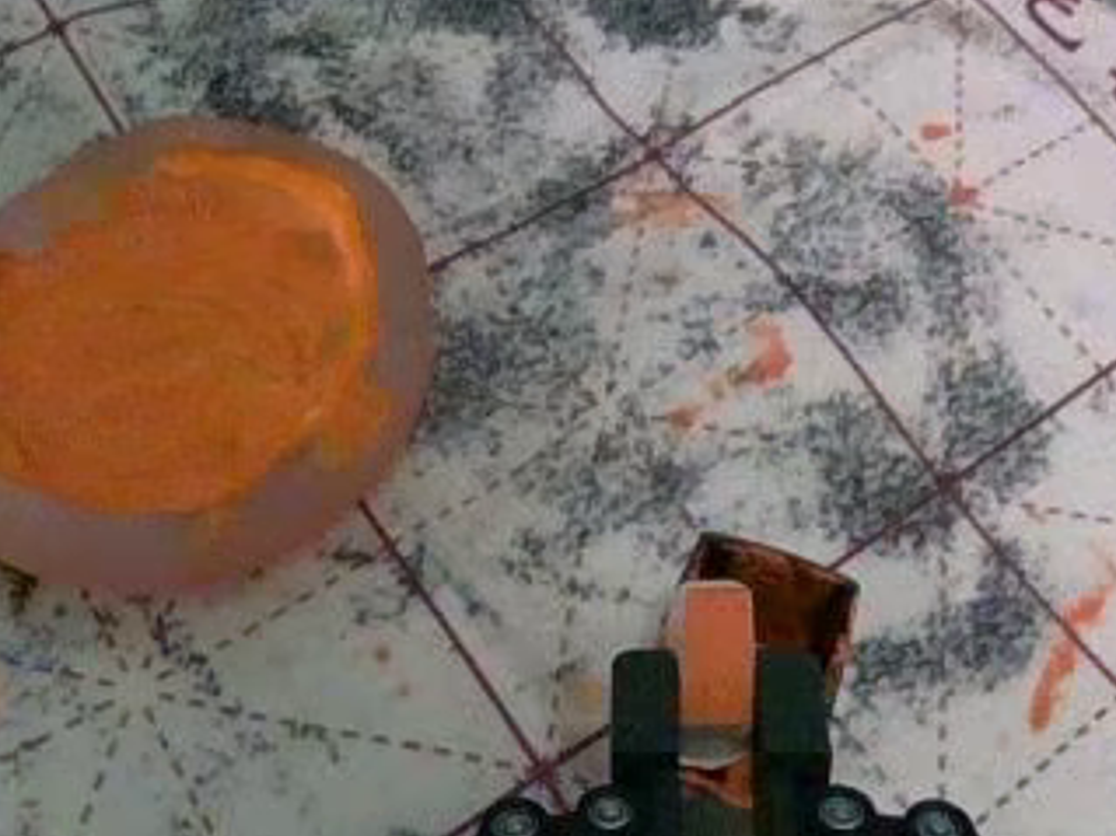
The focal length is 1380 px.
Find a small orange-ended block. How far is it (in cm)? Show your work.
Pixel: (715, 634)
Edges: (711, 582), (711, 753)
Size in the image = 753 - 582 = 171 px
Actual size ≈ 1.9 cm
Distance = focal length · actual size / size in the image = 1380 · 1.9 / 171 = 15.3 cm
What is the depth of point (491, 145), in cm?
31.4
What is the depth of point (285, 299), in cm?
26.7
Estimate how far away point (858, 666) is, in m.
0.25
